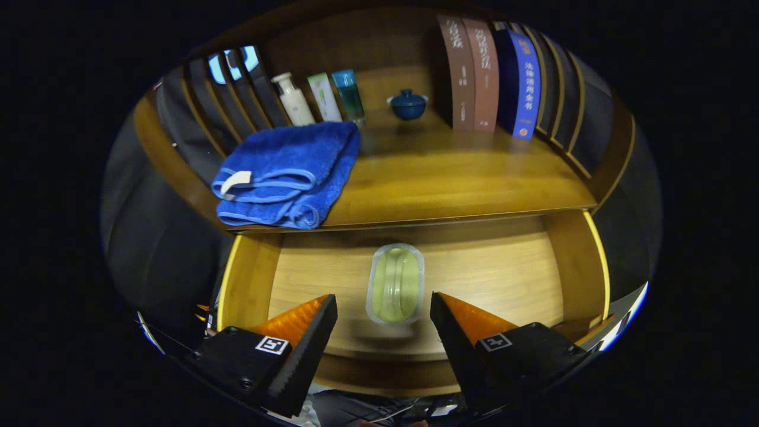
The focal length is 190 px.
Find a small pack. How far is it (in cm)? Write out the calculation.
Pixel: (395, 284)
Edge pixels: (369, 280), (423, 288)
Size in the image = sqrt((423 - 369)^2 + (288 - 280)^2) = 55 px
Actual size: about 7.7 cm
Distance = focal length * actual size / size in the image = 190 * 7.7 / 55 = 26.6 cm
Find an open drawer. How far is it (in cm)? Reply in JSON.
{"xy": [504, 273], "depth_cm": 23.6}
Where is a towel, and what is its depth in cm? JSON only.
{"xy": [287, 174], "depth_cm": 18.0}
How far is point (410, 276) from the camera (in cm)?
26.1
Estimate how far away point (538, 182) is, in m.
0.19
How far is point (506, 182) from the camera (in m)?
0.20
